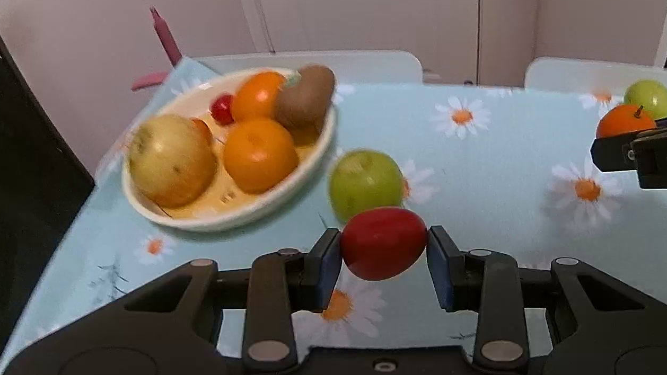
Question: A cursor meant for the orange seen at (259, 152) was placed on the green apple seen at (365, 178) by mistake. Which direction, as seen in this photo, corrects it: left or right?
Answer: left

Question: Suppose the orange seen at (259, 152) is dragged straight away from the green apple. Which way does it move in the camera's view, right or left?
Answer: left

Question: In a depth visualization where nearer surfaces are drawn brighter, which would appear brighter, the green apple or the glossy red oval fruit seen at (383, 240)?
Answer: the glossy red oval fruit

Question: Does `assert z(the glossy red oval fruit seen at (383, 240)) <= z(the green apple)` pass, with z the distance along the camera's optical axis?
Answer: yes

